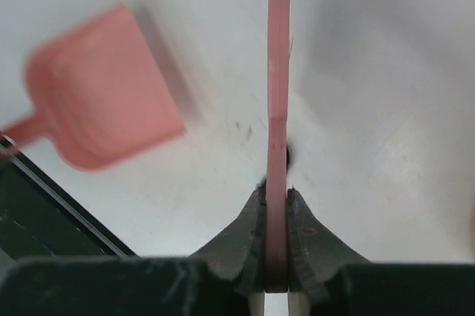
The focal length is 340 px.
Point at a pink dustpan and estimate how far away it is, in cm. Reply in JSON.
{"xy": [105, 113], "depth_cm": 36.3}
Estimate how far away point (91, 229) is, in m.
0.483
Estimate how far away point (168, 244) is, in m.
0.436
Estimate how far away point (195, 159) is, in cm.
40.1
